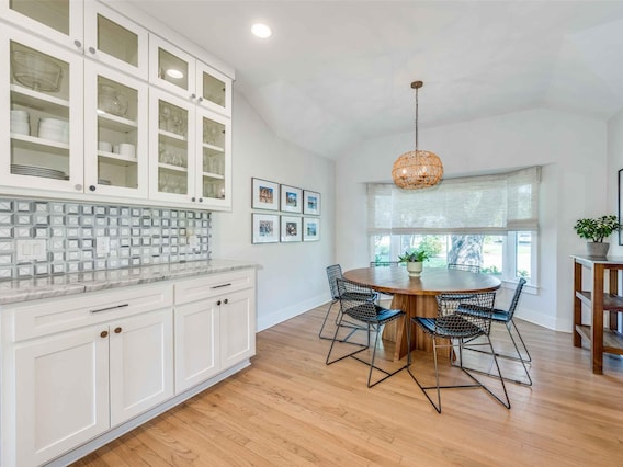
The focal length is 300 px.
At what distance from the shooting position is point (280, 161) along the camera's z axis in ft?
12.9

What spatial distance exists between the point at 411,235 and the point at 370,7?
347 centimetres

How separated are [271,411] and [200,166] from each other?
6.32 ft

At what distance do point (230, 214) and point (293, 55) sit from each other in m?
1.66

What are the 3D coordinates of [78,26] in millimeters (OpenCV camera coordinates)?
(-1342, -1195, 1763)

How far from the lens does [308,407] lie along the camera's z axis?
2.07 m

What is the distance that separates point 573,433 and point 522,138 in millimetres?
3310

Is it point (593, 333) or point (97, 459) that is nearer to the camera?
point (97, 459)

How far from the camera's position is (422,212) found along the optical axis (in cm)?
466

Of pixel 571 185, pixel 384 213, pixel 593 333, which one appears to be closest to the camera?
pixel 593 333

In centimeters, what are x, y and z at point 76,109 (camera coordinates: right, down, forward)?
(-135, -72, 176)

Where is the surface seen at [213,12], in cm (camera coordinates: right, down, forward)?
(-69, -156, 211)

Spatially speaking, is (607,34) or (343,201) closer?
(607,34)

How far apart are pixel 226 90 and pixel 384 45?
1.42 metres

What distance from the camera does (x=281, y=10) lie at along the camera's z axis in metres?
2.09

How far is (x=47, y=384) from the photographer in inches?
58.0

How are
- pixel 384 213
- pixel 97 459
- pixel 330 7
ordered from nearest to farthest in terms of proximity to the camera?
pixel 97 459 → pixel 330 7 → pixel 384 213

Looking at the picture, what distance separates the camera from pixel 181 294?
80.6 inches

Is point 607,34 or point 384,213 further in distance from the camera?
point 384,213

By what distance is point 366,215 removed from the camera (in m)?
5.07

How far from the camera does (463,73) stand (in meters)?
2.85

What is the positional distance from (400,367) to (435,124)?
3.31 m

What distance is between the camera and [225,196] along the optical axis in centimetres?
268
